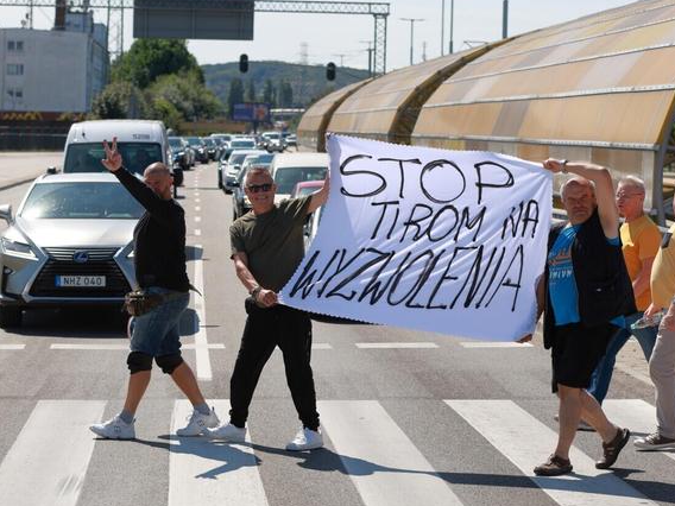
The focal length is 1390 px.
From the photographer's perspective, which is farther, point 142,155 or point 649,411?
point 142,155

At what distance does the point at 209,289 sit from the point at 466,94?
15.2 meters

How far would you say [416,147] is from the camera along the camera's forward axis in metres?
9.38

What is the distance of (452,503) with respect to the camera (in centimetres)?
766

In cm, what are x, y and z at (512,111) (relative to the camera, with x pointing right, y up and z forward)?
(344, 279, 2721)

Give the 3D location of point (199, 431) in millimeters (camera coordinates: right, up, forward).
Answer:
(-934, -1207, 9380)

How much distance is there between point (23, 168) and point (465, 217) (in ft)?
207

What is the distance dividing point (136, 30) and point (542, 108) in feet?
136

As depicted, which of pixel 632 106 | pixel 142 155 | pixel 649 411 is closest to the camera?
pixel 649 411

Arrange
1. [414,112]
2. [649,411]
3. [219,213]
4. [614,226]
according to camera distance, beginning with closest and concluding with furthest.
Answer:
[614,226] → [649,411] → [219,213] → [414,112]

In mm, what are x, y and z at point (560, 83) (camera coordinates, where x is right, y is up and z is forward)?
(3867, 2939, 24047)

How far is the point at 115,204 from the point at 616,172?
7268mm

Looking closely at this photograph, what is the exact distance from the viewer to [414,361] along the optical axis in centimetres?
1327

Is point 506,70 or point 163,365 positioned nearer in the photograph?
point 163,365

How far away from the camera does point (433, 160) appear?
9.16m

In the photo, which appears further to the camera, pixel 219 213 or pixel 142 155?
pixel 219 213

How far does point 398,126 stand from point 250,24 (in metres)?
20.0

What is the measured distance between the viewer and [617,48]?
72.5 feet

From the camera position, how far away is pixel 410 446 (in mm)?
9223

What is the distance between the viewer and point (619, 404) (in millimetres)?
11123

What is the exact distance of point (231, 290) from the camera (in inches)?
760

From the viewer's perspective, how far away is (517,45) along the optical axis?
32947mm

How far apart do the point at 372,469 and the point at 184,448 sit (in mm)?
1336
